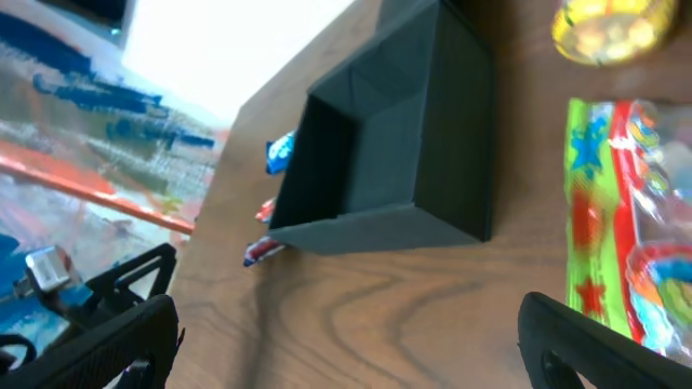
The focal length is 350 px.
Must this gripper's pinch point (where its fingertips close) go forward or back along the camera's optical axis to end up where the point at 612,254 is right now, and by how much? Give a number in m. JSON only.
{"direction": "forward", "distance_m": 0.071}

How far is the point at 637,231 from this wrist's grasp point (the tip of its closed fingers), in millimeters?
153

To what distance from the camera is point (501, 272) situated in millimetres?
229

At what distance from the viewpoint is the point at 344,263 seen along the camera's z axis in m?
0.37

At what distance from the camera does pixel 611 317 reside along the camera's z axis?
0.516ft

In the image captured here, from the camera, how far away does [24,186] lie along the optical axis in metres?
1.16

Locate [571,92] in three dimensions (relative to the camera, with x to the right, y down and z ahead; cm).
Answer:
(15.7, -6.9, 23.9)

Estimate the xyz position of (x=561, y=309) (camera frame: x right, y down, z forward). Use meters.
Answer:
(0.050, 0.027, 0.080)

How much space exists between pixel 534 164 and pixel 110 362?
25.3cm

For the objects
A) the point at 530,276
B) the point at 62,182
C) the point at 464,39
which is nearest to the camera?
the point at 530,276

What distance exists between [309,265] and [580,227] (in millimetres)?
296

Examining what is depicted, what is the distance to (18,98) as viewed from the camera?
44.37 inches

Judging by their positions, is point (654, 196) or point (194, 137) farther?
point (194, 137)

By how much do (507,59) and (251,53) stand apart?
725 mm

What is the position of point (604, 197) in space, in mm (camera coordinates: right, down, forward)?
(134, 2, 177)

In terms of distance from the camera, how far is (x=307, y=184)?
1.279 ft

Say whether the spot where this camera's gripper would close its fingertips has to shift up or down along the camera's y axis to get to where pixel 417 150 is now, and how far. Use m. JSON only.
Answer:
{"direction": "up", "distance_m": 0.061}

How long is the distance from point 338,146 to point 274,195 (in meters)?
0.21

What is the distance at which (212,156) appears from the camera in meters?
1.41

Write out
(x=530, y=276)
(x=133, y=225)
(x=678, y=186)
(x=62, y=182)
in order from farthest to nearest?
(x=133, y=225) → (x=62, y=182) → (x=530, y=276) → (x=678, y=186)

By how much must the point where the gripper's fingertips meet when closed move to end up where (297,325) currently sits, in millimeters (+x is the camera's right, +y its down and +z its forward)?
(-50, 113, 294)

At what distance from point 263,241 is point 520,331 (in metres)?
0.42

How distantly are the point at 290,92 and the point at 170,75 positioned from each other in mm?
536

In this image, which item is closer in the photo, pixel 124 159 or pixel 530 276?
pixel 530 276

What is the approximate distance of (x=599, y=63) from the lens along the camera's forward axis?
0.22 meters

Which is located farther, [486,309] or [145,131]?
[145,131]

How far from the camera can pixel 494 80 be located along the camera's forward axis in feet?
0.97
